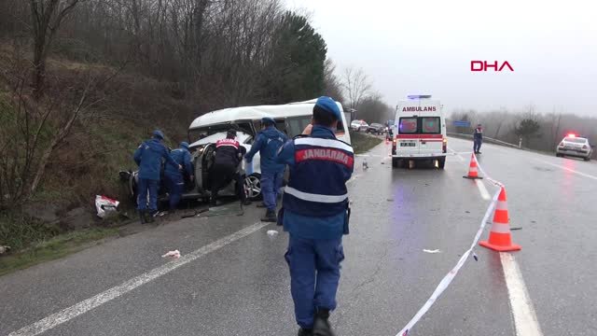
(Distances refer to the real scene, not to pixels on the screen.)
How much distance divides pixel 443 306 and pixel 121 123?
461 inches

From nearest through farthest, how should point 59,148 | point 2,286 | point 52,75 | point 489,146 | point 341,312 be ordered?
1. point 341,312
2. point 2,286
3. point 59,148
4. point 52,75
5. point 489,146

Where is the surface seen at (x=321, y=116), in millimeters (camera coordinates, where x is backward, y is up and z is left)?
(-3479, 392, -173)

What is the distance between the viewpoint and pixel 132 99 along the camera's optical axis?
49.4 ft

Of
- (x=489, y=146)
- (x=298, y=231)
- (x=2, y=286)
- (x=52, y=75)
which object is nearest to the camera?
(x=298, y=231)

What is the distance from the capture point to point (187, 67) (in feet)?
60.7

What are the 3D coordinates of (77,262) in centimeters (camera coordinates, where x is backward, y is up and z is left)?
(-580, -120, 279)

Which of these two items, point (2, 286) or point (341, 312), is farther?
point (2, 286)

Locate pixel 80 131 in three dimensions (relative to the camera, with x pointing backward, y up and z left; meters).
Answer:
(-10.66, 0.85, 5.05)

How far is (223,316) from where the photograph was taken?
3971 mm

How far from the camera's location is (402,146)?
16906 mm

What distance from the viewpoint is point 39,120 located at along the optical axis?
9.14m

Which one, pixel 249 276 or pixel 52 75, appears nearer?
pixel 249 276

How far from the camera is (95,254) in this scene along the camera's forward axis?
6191 millimetres

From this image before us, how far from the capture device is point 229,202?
10203 millimetres

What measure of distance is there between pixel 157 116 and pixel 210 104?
2.89m

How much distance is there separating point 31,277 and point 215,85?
1483cm

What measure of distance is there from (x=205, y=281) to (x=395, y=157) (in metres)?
13.0

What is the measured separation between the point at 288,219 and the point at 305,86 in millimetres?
27486

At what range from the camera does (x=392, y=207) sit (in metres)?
9.06

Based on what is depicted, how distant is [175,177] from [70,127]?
2.16m

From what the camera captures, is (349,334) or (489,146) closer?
(349,334)

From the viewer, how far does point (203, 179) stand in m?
9.67
